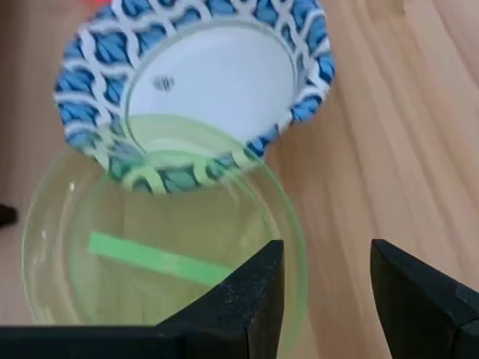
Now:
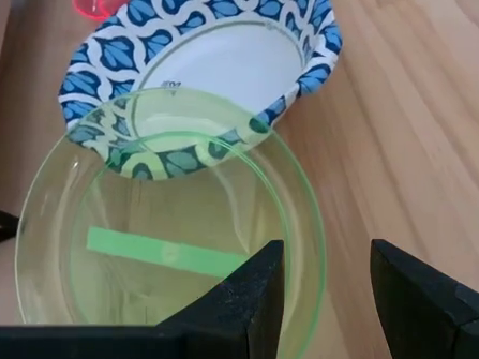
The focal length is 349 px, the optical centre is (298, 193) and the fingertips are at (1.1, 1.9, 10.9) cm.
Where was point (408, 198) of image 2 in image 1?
[380, 217]
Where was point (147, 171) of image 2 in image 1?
[146, 185]
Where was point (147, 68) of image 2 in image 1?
[141, 64]
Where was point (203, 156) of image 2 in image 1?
[200, 176]
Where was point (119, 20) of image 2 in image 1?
[113, 13]
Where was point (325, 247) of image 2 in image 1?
[305, 259]
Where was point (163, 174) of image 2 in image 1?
[162, 189]
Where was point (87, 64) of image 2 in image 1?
[81, 61]
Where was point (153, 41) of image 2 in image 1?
[148, 35]
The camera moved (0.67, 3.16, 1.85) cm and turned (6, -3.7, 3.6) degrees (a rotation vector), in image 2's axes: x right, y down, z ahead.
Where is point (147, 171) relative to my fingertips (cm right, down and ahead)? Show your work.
Match in image 1: (146, 185)
Lens distortion: small
With the camera's turn undone = (146, 185) rotated by (-6, 3.7, -3.6) degrees = (172, 230)
Shift in y = 230 - 171 = 59 px
Pixels from centre = 230 - 193 = 37 px
Depth = (focal length * move down - pixels from centre * move ahead) / shift = (349 * 3.16 - 37 * 1.85) / 59 = (1102.84 - 68.45) / 59 = 1034.39 / 59 = 17.5 cm
Right of the camera = (x - centre x) * depth / focal length = (147 - 298) * 17.5 / 349 = -7.6 cm
Down from the camera = (y - centre y) * depth / focal length = (171 - 193) * 17.5 / 349 = -1.1 cm
Offset = (right, down, depth) - fingertips = (-7.6, -1.1, 17.5) - (1.1, 1.9, 10.9) = (-8.7, -3.0, 6.6) cm
If I closed now, would that point be between the fingertips? no
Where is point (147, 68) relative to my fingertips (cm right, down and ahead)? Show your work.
Match in image 1: (141, 64)
Lens distortion: small
With the camera's turn undone = (141, 64) rotated by (-6, 3.7, -3.6) degrees = (165, 116)
Shift in y = 116 - 68 = 48 px
Pixels from centre = 116 - 193 = -77 px
Depth = (focal length * move down - pixels from centre * move ahead) / shift = (349 * 3.16 - (-77) * 1.85) / 48 = (1102.84 - (-142.45)) / 48 = 1245.29 / 48 = 25.9 cm
Right of the camera: about -11.3 cm
Down from the camera: about -9.3 cm
Offset = (right, down, depth) - fingertips = (-11.3, -9.3, 25.9) - (1.1, 1.9, 10.9) = (-12.4, -11.2, 15.0) cm
If I closed now, would that point be between the fingertips? no
